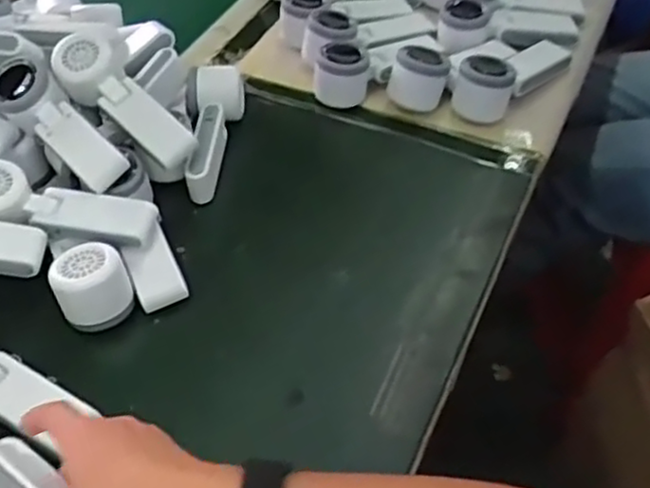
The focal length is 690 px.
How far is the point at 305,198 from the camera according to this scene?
704mm

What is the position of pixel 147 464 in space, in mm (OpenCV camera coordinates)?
(-99, 123, 388)

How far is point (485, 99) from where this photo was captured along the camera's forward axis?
700 mm

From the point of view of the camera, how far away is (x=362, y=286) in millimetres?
589

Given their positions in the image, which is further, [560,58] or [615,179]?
[615,179]

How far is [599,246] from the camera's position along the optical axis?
1.046m

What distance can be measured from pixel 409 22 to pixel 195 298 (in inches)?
18.68

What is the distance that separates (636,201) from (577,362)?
0.417 m

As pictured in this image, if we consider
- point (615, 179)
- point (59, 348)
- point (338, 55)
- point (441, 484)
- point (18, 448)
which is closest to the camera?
point (441, 484)

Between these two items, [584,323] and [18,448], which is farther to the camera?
[584,323]

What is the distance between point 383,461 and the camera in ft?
1.654

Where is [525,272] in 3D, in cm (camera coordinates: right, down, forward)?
(33.8, 4.9, 117.0)

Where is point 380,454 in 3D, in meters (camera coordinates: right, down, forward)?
(0.040, 0.154, 0.508)

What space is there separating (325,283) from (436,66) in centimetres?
27.6

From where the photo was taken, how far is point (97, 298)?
0.553m

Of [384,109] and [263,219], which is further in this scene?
[384,109]

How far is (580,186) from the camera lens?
36.98 inches

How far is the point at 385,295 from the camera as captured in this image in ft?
1.928

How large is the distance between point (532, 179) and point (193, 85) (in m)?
0.358

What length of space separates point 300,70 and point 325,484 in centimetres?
53.5

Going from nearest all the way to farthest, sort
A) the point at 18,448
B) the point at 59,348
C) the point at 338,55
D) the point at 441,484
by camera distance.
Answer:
1. the point at 441,484
2. the point at 18,448
3. the point at 59,348
4. the point at 338,55

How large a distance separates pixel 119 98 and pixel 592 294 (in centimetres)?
81.6

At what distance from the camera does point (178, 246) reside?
2.081 feet
